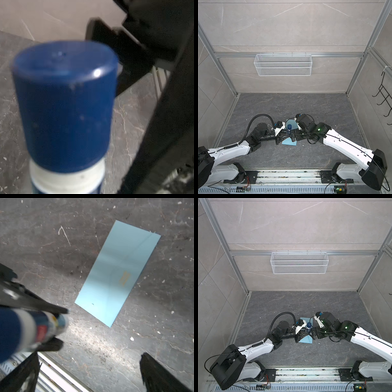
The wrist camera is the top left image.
Seen from the camera, of the surface at [22, 175] and the surface at [7, 58] the further one is the surface at [7, 58].
The scene depth at the surface at [54, 1] is 24.0 in.
The surface at [5, 90] appears at a camera distance of 15.2 in.
In the comparison between the surface at [36, 26] and the surface at [4, 73], the closer to the camera is the surface at [4, 73].
The scene depth at the surface at [181, 180] is 3.0 in.
